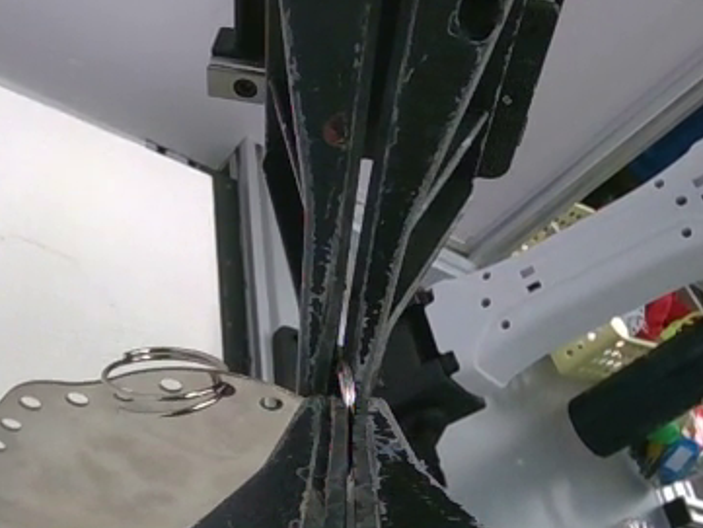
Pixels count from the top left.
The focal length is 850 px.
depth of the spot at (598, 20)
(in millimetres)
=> approx. 702 millimetres
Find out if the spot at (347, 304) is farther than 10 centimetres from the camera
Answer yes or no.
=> yes
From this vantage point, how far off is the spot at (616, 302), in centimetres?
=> approx. 47.3 centimetres
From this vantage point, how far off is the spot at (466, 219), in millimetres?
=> approx. 874 millimetres
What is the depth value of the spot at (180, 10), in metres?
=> approx. 0.634 metres
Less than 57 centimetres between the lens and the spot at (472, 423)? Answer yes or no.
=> no
